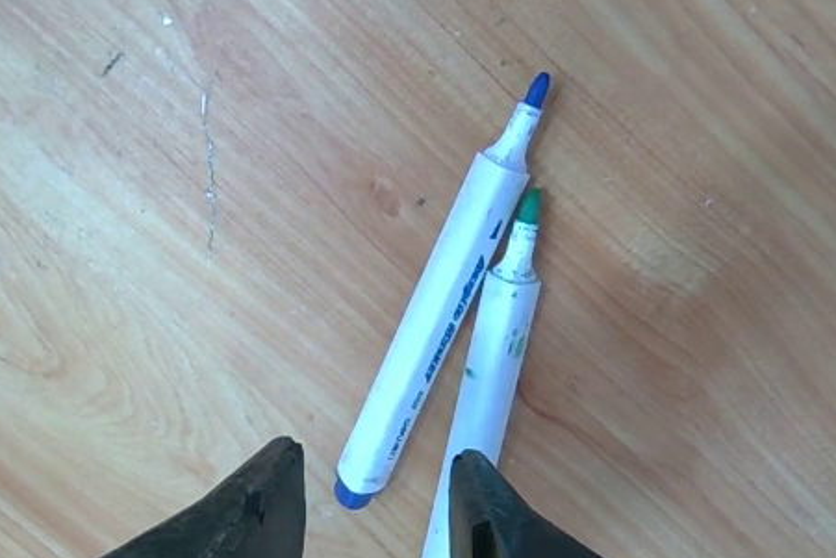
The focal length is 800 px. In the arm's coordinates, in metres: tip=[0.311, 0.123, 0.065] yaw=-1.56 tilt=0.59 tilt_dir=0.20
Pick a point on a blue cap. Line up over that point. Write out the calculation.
Blue cap: pixel (351, 499)
Where the gripper would land: (405, 388)
Gap right in the image ~ -0.013 m
Gap up in the image ~ -0.030 m
Image right, in the arm's axes = (cos(yaw), sin(yaw)) = (cos(-1.56), sin(-1.56)) = (0.011, -1.000)
Image up, in the arm's axes = (-sin(yaw), cos(yaw)) = (1.000, 0.011)
Move = gap right * image right + gap up * image up = -0.013 * (0.011, -1.000) + (-0.030) * (1.000, 0.011) = (-0.030, 0.013) m
Goal = tip + move = (0.311, 0.123) + (-0.030, 0.013) = (0.281, 0.136) m
Distance to move = sqrt((-0.030)**2 + 0.013**2) = 0.033 m
Already lined up (within 0.02 m)? 0.033 >= 0.02, so no
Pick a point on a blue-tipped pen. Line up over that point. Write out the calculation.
Blue-tipped pen: pixel (542, 82)
Where the gripper would land: (405, 388)
Gap right in the image ~ 0.030 m
Gap up in the image ~ 0.069 m
Image right, in the arm's axes = (cos(yaw), sin(yaw)) = (cos(-1.56), sin(-1.56)) = (0.011, -1.000)
Image up, in the arm's axes = (-sin(yaw), cos(yaw)) = (1.000, 0.011)
Move = gap right * image right + gap up * image up = 0.030 * (0.011, -1.000) + 0.069 * (1.000, 0.011) = (0.069, -0.029) m
Goal = tip + move = (0.311, 0.123) + (0.069, -0.029) = (0.380, 0.094) m
Distance to move = sqrt(0.069**2 + (-0.029)**2) = 0.075 m
Already lined up (within 0.02 m)? 0.075 >= 0.02, so no
